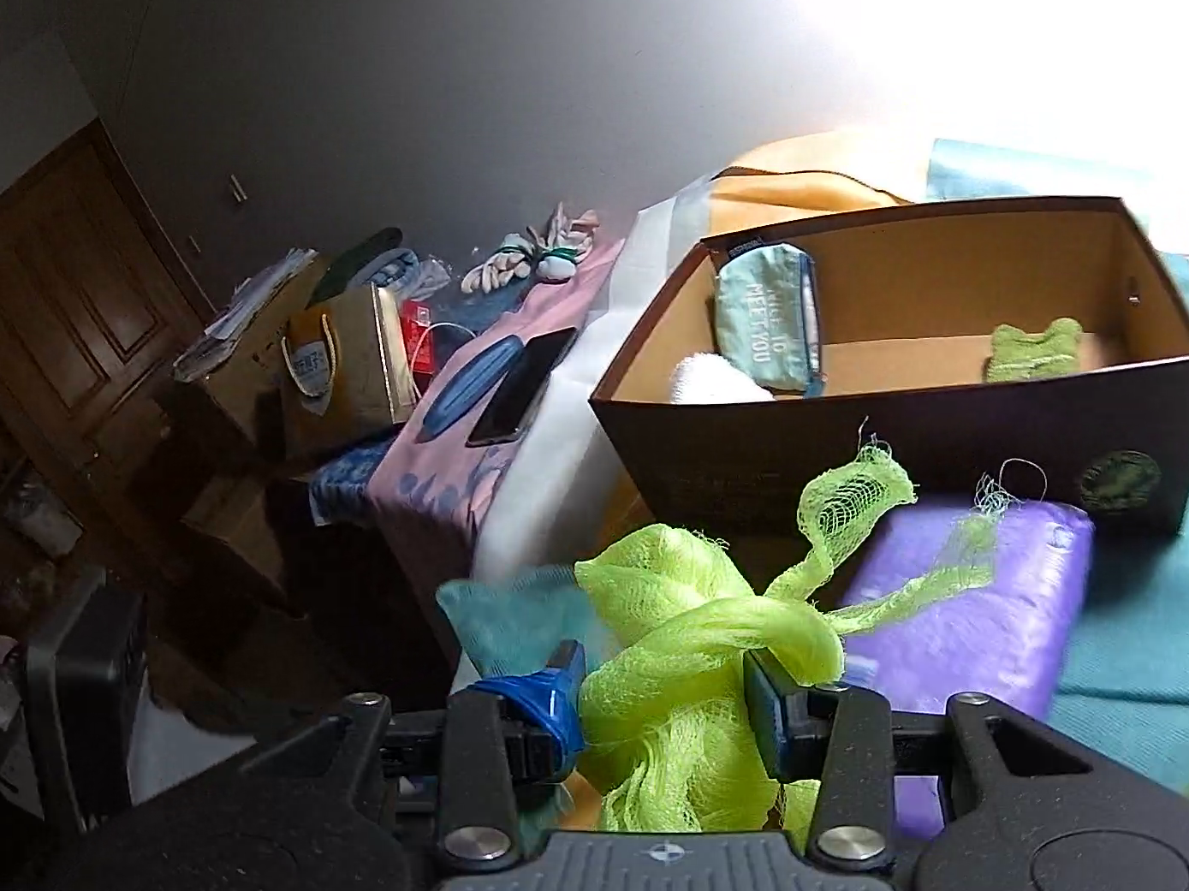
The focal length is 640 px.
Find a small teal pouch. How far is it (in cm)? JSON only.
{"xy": [759, 324], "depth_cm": 46.1}
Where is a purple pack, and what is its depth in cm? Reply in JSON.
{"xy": [977, 623], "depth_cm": 21.7}
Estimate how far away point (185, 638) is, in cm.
173.9
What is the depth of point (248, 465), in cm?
105.1
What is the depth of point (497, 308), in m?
0.841
